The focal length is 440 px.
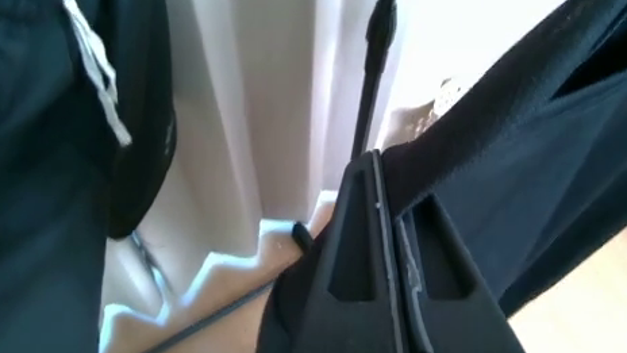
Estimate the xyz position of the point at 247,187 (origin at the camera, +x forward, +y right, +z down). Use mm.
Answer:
(932, -134, 22)

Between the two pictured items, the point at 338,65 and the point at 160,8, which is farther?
the point at 338,65

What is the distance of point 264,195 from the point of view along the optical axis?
3.381ft

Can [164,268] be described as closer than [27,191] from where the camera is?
No

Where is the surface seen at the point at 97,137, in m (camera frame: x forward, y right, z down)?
(0.405, -0.190, -0.035)

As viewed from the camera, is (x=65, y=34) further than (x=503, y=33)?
No

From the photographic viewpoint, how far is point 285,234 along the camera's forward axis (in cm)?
125.1

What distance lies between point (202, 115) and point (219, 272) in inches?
22.89

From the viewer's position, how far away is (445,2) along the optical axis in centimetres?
81.3

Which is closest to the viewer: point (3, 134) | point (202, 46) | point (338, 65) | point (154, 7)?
point (3, 134)

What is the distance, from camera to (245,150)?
85.7cm

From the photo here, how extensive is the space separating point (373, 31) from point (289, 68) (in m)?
0.256

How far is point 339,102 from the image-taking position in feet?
2.970

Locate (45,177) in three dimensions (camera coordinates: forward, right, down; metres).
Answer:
(0.350, -0.203, 0.001)

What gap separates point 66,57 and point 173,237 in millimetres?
668

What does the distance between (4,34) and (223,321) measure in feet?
3.124

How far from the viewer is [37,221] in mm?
343

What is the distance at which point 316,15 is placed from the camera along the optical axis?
2.308ft

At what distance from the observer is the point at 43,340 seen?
0.360 m

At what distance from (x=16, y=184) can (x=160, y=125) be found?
0.783 ft

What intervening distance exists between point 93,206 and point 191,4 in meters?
0.287

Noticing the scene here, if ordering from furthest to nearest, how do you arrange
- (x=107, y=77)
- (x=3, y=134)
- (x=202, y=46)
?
(x=202, y=46) → (x=107, y=77) → (x=3, y=134)

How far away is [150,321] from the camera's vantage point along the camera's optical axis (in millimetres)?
1097
